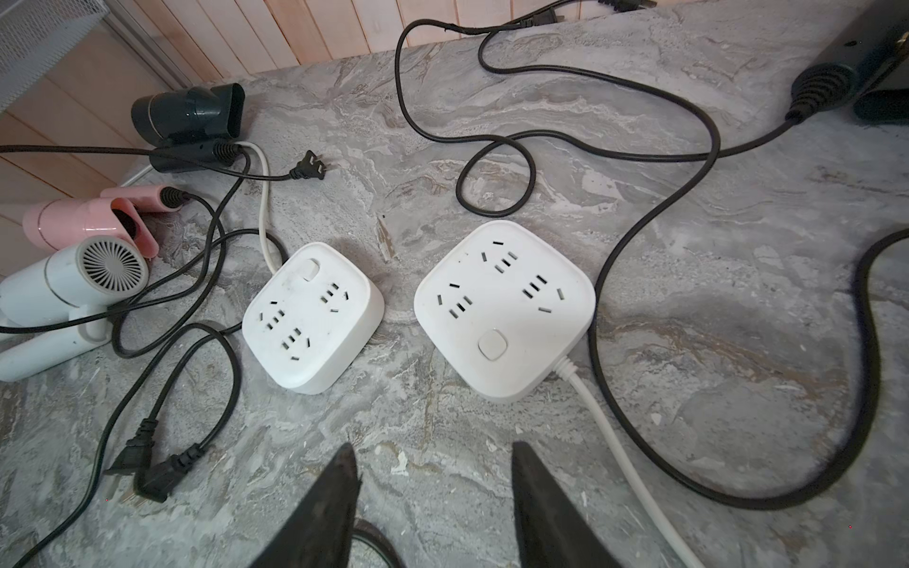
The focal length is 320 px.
To aim the arm at the black plug at (156,480), jog it 8.2 in to the left and 5.5 in down.
Looking down the gripper's axis, the fingertips are behind the white square power strip at (503,302) by 4.6 in.
The scene depth at the black plug at (156,480) is 9.2 in.
To line the gripper up with the white square power strip at (503,302), it needs to move 1.7 in to the right.
